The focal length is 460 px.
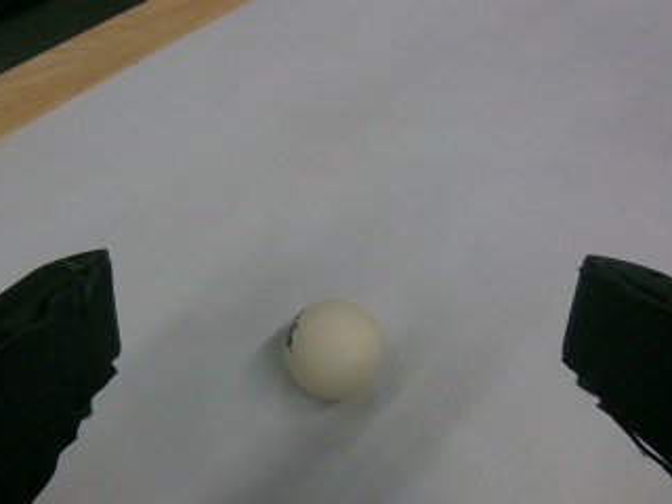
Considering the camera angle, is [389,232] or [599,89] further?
[599,89]

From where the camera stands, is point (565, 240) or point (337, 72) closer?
point (565, 240)

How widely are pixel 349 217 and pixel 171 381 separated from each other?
120 mm

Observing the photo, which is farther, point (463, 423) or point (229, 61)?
point (229, 61)

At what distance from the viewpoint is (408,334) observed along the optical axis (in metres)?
0.21

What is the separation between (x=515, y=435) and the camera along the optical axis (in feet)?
0.63

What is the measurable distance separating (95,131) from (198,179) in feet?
0.26

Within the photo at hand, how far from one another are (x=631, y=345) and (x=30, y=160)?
299 mm

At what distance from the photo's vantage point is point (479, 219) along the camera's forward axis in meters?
0.25

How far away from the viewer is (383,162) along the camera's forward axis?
0.27 metres

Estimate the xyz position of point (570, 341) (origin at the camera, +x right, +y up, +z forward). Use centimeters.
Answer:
(4.2, -1.6, 8.6)

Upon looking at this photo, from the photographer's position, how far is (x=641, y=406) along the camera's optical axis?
7.5cm

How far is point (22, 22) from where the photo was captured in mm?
1259

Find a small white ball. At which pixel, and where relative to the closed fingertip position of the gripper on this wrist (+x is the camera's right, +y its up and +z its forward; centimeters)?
(332, 349), offset (-0.2, -3.0, 5.7)

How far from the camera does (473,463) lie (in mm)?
184

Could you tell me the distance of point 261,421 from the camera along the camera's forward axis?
0.613ft

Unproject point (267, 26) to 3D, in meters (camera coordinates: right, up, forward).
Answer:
(-0.051, 0.167, 0.331)

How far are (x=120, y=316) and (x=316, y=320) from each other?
10.0 centimetres
